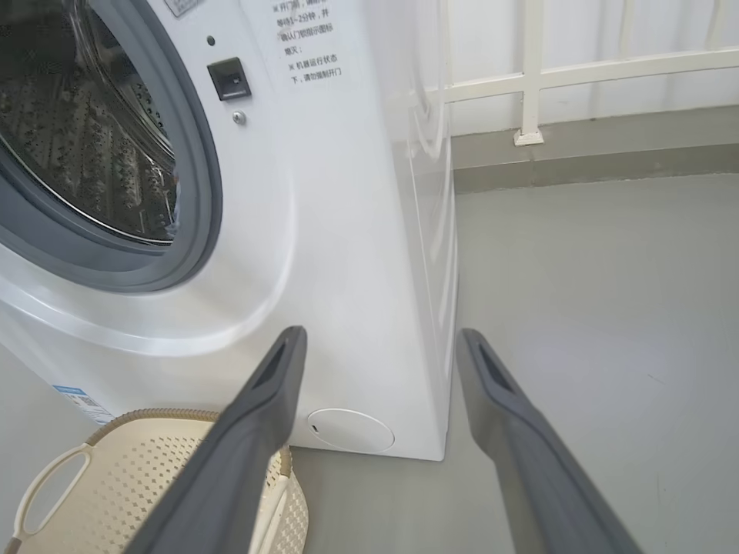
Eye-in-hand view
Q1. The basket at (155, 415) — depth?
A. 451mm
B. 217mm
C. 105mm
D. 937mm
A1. A

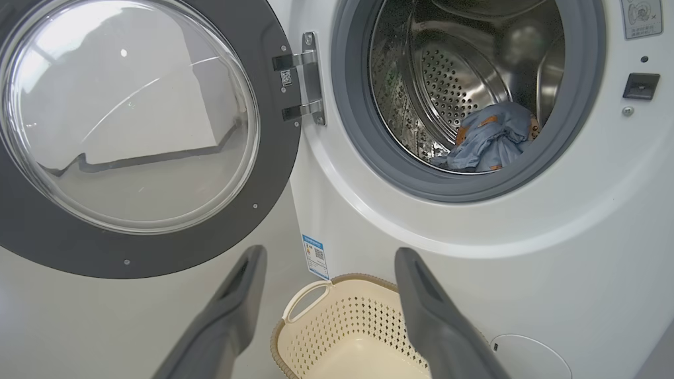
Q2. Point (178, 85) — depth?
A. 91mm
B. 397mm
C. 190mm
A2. B

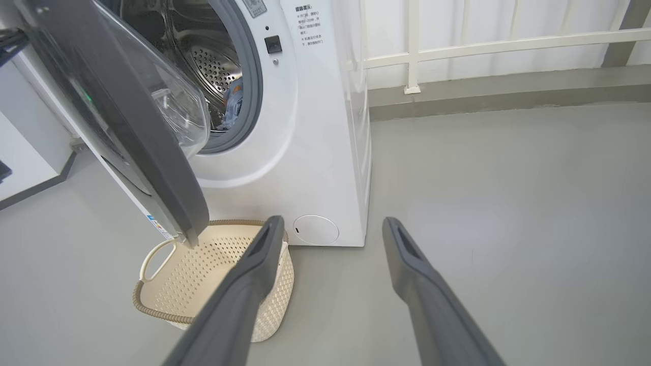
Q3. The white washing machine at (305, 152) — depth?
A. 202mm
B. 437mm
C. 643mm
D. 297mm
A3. B

